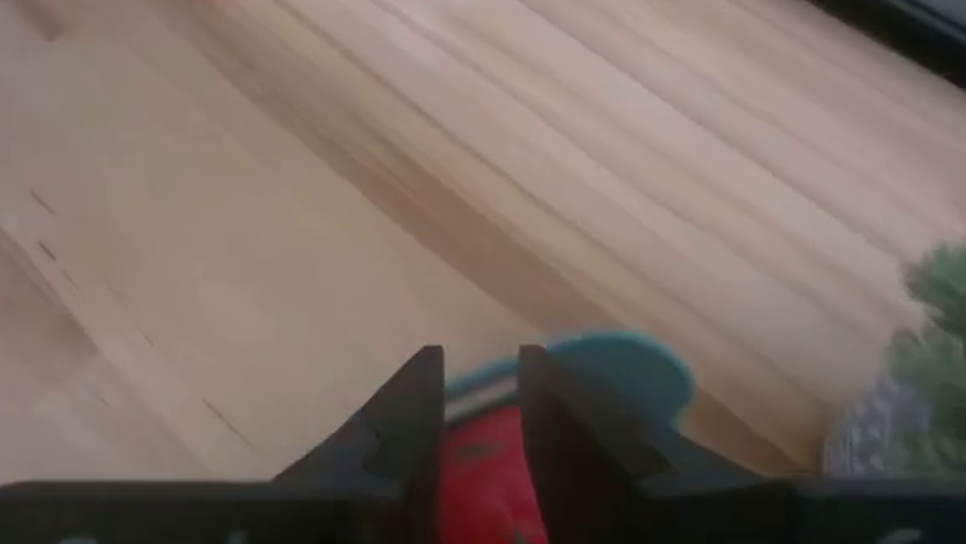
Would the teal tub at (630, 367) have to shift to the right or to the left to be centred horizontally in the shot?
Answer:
Left.
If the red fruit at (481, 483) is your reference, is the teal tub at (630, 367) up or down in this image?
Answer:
Up.
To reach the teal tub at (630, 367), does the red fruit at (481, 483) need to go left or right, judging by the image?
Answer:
Right.
